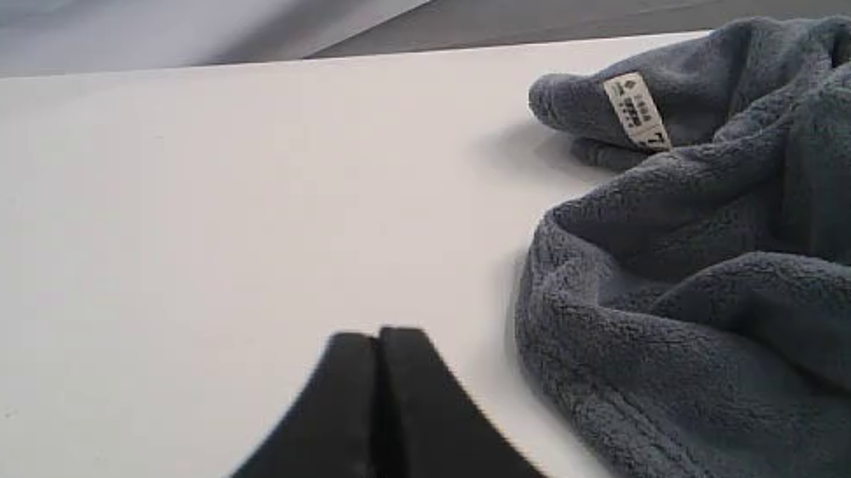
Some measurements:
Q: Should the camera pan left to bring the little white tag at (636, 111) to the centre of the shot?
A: no
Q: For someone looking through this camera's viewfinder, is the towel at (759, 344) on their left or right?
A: right
